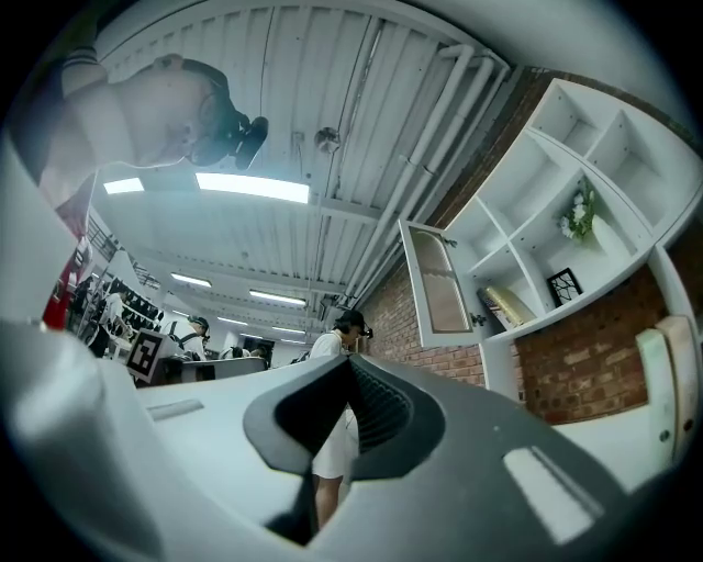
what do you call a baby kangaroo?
a joey
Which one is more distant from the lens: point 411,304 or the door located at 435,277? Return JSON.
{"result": "point 411,304"}
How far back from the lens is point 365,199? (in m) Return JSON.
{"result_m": 1.79}
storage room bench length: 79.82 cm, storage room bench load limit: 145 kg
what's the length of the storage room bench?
the storage room bench is 79.82 cm long.
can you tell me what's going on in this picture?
it's a fisheye view past a gripper's jaws in a big room with a metal ceiling, with a white shelf unit by a brick wall and several people around, some wearing black headgear.
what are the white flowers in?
they're in a white vase on the shelf.
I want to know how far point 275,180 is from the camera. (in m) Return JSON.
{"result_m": 1.23}
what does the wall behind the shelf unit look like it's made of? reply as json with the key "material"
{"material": "brick"}
